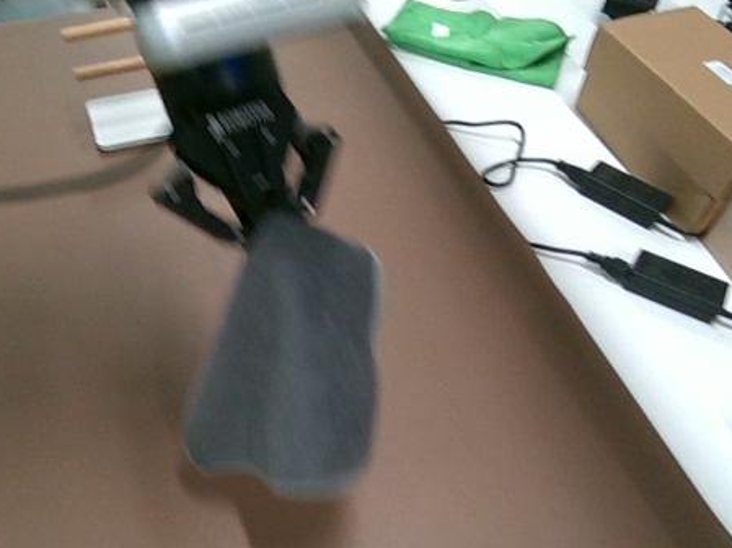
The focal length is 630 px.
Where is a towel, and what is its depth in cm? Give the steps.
Location: (514, 48)
Edge pixels: (395, 16), (562, 58)
Size in the image = √((562 - 395)² + (58 - 16)²) = 172 px
True size ≈ 27.8 cm
Distance = focal length × true size / size in the image = 630 × 27.8 / 172 = 101.8 cm
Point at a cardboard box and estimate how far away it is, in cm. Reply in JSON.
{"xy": [701, 119], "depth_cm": 72.3}
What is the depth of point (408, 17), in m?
1.03
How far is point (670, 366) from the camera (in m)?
0.67
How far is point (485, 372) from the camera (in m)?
0.65
